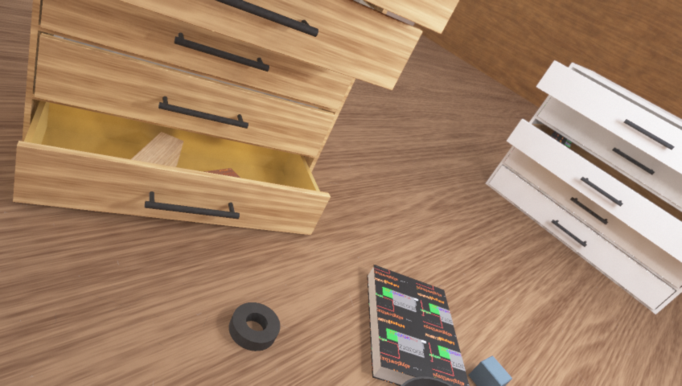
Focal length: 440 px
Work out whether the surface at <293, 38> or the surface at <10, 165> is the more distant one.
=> surface at <10, 165>
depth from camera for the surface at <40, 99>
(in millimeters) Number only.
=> 677
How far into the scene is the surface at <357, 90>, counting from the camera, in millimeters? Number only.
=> 1843
